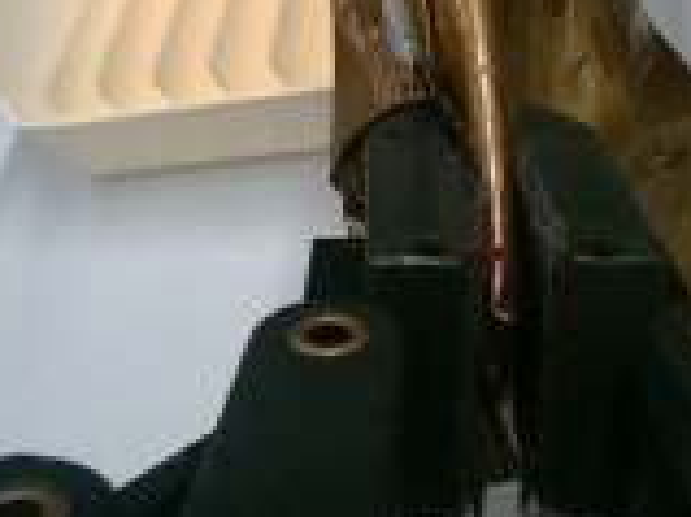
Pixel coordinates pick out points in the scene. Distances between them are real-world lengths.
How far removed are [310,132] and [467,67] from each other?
0.27m

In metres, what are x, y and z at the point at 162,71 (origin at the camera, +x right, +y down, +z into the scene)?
(-0.069, -0.071, 0.355)

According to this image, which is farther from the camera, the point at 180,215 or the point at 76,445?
the point at 180,215

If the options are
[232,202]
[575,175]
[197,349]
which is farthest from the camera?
[232,202]

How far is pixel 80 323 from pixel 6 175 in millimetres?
110

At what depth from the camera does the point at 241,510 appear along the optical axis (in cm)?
5.8

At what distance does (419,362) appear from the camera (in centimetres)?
8.1

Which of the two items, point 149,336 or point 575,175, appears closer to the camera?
point 575,175

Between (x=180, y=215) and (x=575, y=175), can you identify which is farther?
(x=180, y=215)

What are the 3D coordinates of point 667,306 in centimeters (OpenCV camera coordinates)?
(2.6, 0.4, 7.6)

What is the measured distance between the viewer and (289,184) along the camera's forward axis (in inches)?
15.01

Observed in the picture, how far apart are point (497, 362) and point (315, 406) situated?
0.03 meters

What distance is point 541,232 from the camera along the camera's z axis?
0.08 meters

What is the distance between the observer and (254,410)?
6.6cm

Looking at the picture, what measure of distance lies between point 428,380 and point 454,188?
0.063 feet

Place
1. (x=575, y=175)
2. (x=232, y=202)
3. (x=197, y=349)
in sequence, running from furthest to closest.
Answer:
1. (x=232, y=202)
2. (x=197, y=349)
3. (x=575, y=175)

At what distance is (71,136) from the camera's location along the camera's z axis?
38.5 cm

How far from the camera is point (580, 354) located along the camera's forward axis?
0.08 meters

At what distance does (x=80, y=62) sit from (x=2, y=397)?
0.448 ft

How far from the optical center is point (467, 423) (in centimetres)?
8.5

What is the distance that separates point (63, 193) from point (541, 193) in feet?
1.25

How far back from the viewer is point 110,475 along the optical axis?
0.35m

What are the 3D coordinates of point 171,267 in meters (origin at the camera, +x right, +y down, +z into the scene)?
(-0.069, 0.003, 0.385)
